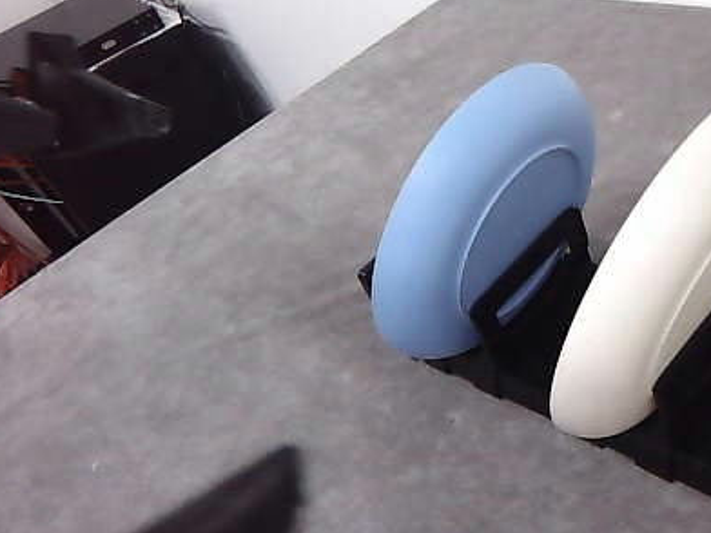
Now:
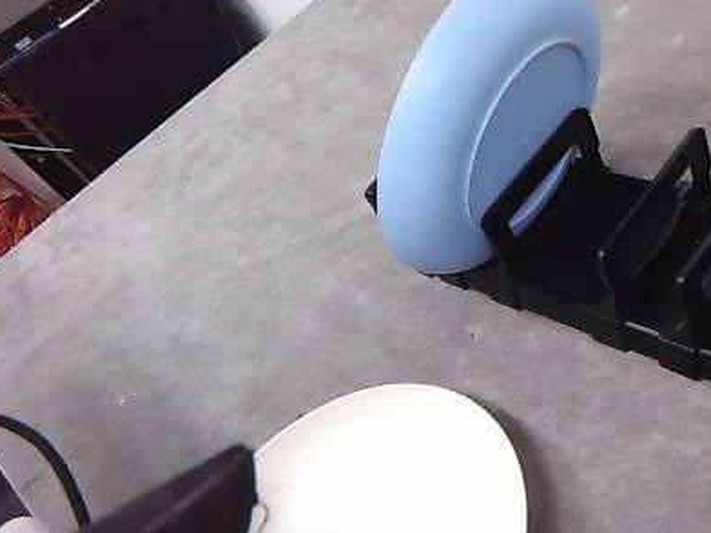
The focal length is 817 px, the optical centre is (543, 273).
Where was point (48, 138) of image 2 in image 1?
[40, 189]
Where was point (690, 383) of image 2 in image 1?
[663, 484]
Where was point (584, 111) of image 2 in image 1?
[576, 211]
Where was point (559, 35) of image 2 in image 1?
[558, 141]
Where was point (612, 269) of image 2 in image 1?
hidden
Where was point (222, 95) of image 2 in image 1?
[223, 164]
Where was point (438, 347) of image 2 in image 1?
[417, 430]
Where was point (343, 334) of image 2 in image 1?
[324, 411]
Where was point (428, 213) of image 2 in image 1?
[420, 300]
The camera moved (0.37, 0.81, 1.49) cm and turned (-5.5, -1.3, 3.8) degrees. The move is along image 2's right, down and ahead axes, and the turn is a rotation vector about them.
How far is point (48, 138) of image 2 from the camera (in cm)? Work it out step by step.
Same point in image 1: (40, 189)
Lens distortion: small
With the camera's turn undone = (40, 189) rotated by (5.5, 1.3, -3.8) degrees = (52, 144)
Parallax in y = 144 - 138 = 6 px, too small to triangulate
Depth by eye ≈ 161.9 cm
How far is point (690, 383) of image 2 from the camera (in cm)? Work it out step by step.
Same point in image 1: (663, 484)
Lens distortion: small
With the camera's turn undone = (663, 484) rotated by (5.5, 1.3, -3.8) degrees = (690, 394)
Parallax in y = 394 - 383 = 11 px
Pixels from centre = 394 - 273 = 121 px
Depth = (focal length × move down - pixels from centre × move ahead) / parallax = (817 × 0.81 - 121 × 1.49) / 11 = (661.77 - 180.29) / 11 = 481.48 / 11 = 43.8 cm
